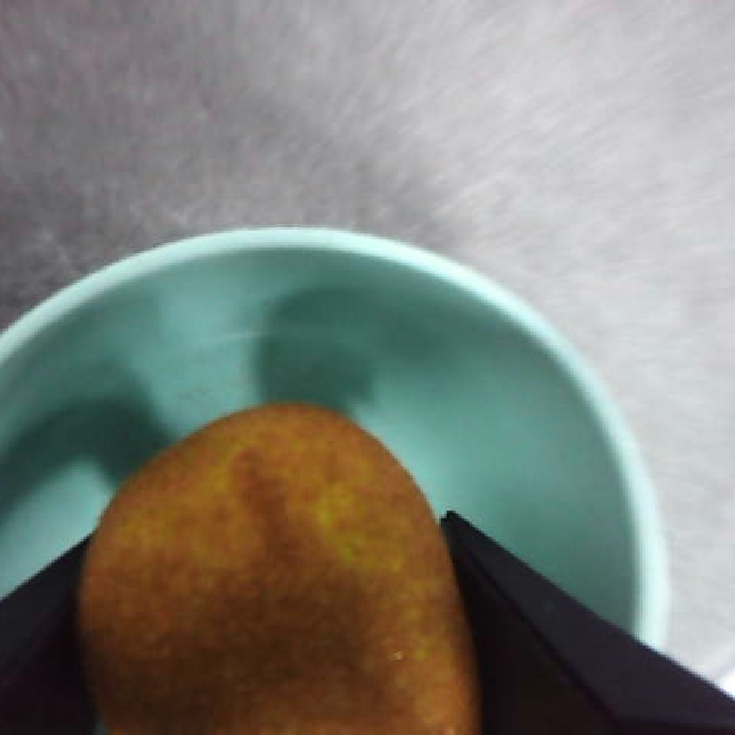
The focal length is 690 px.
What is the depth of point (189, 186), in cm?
15.3
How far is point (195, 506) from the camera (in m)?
0.085
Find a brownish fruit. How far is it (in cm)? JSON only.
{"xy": [270, 590], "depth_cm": 8.0}
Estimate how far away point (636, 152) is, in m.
0.170
